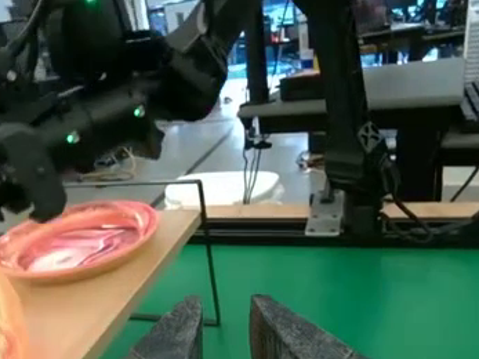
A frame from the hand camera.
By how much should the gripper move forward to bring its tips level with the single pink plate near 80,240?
Approx. 31.0 centimetres.

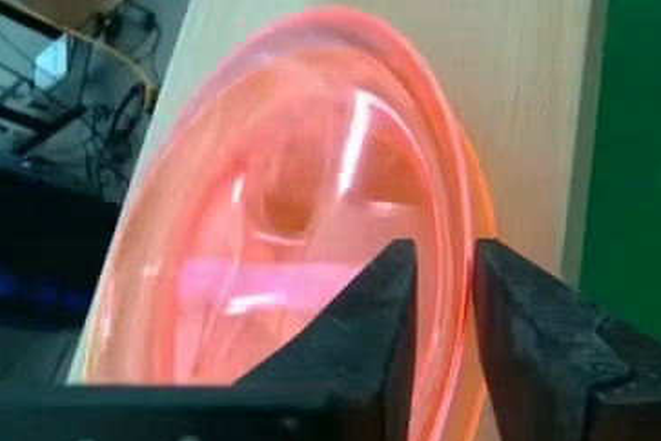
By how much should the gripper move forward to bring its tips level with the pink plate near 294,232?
Approx. 6.2 centimetres.

